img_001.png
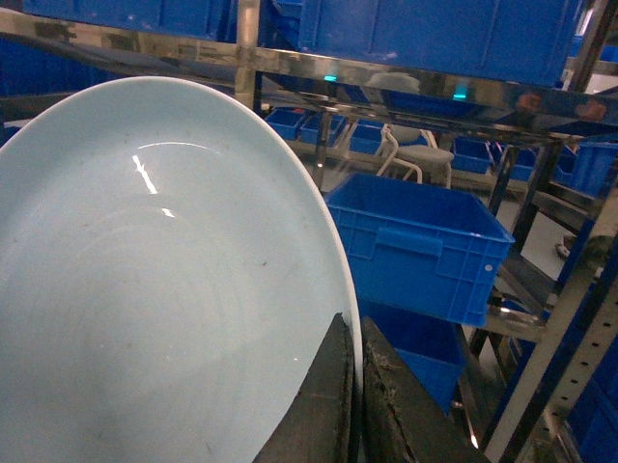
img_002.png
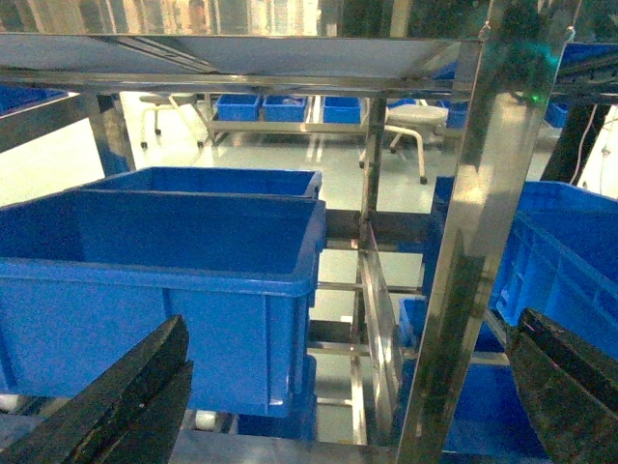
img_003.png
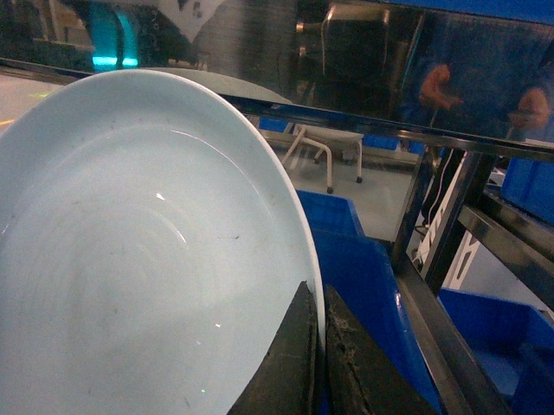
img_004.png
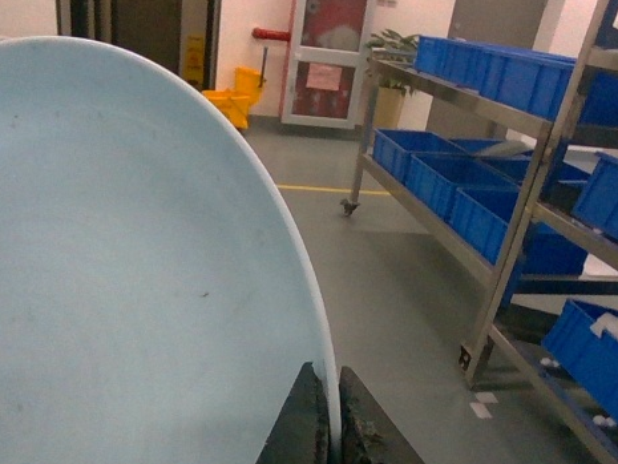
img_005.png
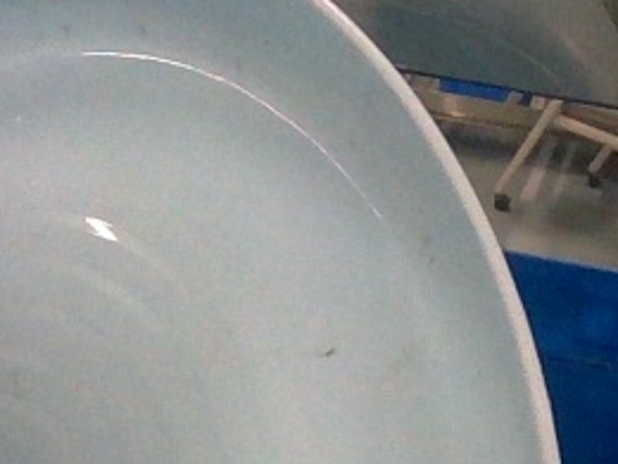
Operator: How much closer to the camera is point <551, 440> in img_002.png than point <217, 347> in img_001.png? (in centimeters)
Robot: 3.2 cm
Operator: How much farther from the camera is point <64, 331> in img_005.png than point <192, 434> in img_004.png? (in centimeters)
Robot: 3.0 cm
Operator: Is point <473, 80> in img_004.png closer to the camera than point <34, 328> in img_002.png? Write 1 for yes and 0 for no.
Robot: 0
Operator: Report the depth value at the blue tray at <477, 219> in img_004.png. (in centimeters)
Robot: around 198.8 cm
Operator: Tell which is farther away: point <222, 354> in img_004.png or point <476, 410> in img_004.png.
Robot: point <476, 410> in img_004.png
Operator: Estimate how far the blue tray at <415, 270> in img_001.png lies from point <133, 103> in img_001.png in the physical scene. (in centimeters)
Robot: around 58.9 cm
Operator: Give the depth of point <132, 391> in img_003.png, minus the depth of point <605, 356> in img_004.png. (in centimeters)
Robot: -133.2 cm
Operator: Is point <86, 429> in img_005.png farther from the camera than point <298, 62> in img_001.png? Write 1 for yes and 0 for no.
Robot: 0
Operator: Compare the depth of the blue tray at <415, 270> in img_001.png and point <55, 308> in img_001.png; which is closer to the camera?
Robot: point <55, 308> in img_001.png
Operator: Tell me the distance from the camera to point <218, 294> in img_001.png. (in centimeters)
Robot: around 12.2 cm
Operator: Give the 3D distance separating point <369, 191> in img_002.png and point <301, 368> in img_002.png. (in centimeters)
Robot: around 67.7 cm
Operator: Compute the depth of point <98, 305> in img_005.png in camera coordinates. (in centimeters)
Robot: around 14.0 cm
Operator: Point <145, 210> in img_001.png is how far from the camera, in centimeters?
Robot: around 13.8 cm
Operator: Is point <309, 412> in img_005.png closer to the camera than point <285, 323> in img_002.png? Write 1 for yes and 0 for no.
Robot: 1
